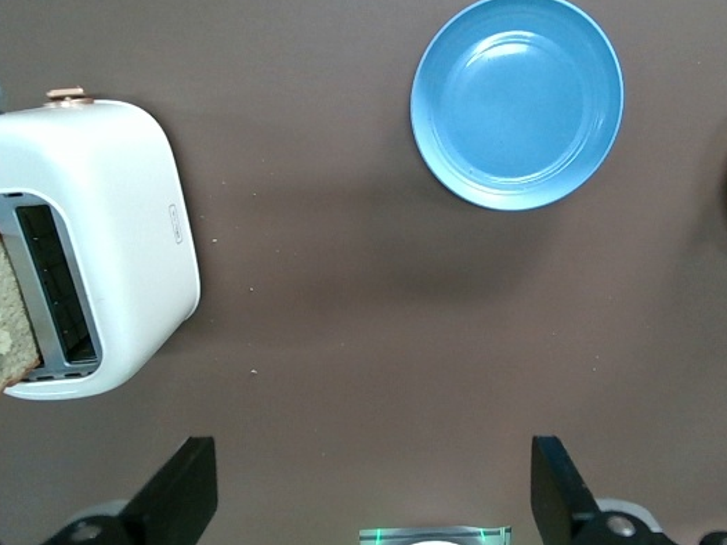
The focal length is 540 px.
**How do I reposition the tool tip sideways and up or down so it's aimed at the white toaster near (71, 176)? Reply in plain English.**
Depth aside, aligning with the white toaster near (71, 176) needs a move of 9.0 inches to the left and 3.6 inches up.

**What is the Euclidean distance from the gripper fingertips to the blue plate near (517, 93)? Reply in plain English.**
The distance separating the blue plate near (517, 93) from the fingertips is 16.6 inches.

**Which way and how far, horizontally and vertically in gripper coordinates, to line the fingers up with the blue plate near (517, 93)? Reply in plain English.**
To line the gripper up with the blue plate near (517, 93) in its own frame, it should move 4.5 inches to the right and 6.9 inches up.

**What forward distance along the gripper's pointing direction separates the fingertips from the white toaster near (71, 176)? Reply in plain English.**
Counting only the direction the gripper points, the white toaster near (71, 176) is ahead of the jaw tips by 8.6 inches.

